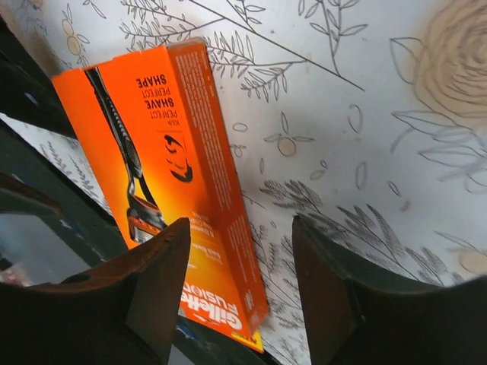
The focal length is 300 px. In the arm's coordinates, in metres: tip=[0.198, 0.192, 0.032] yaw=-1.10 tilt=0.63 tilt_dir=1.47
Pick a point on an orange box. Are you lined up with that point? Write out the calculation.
Orange box: at (142, 109)
Where the gripper would land if lowered vertically: (261, 204)
Error right in the image ≈ -0.052 m
Error up in the image ≈ 0.050 m
Image right, in the arm's axes = (cos(yaw), sin(yaw)) = (cos(-1.10), sin(-1.10)) = (0.454, -0.891)
Image up, in the arm's axes = (-sin(yaw), cos(yaw)) = (0.891, 0.454)
Move = error right × image right + error up × image up = -0.052 × (0.454, -0.891) + 0.050 × (0.891, 0.454) = (0.021, 0.069) m
Target = tip + move = (0.198, 0.192) + (0.021, 0.069) = (0.219, 0.261) m
Distance to move = √(0.021² + 0.069²) = 0.072 m
Lined up (within 0.02 m)? 0.072 ≥ 0.02, so no
